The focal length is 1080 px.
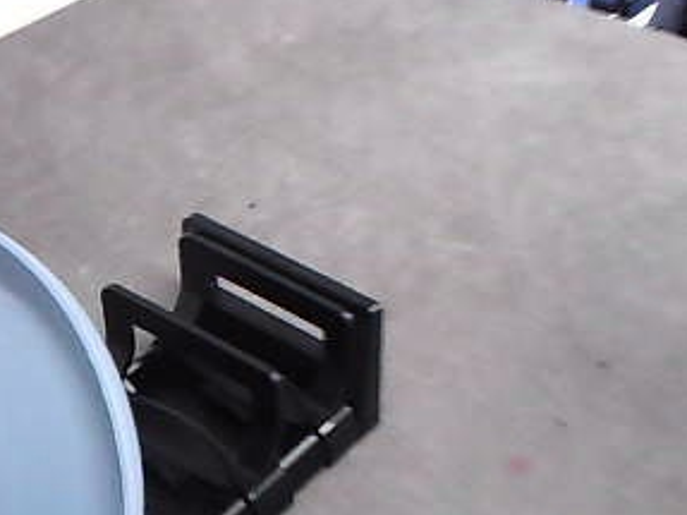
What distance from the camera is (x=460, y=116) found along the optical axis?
0.76m

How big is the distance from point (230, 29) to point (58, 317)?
524 mm

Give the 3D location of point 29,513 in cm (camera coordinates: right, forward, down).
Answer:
(-11.4, 39.9, 9.4)

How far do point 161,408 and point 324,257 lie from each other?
16.5cm

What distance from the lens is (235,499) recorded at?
0.48 m

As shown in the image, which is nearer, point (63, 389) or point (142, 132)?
point (63, 389)

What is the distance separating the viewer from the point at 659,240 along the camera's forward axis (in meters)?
0.65

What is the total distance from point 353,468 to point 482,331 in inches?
4.75

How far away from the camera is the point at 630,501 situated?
0.50 meters

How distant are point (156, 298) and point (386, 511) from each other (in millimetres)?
199

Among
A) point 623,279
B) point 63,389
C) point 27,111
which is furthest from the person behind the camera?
point 27,111

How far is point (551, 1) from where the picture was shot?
2.953ft

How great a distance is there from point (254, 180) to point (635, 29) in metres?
0.35

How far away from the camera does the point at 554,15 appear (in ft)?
2.89

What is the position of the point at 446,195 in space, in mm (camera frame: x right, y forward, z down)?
(65, 692, -39)

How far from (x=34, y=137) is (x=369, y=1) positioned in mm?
302

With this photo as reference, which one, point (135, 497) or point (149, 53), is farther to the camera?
point (149, 53)

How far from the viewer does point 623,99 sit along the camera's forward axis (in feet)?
2.56

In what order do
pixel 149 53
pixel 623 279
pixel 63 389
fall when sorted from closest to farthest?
pixel 63 389 < pixel 623 279 < pixel 149 53

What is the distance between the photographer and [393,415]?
54.3cm

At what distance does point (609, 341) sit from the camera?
0.58 meters

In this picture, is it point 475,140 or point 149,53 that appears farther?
point 149,53

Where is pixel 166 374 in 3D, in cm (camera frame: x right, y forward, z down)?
(-8.7, 53.6, 5.8)
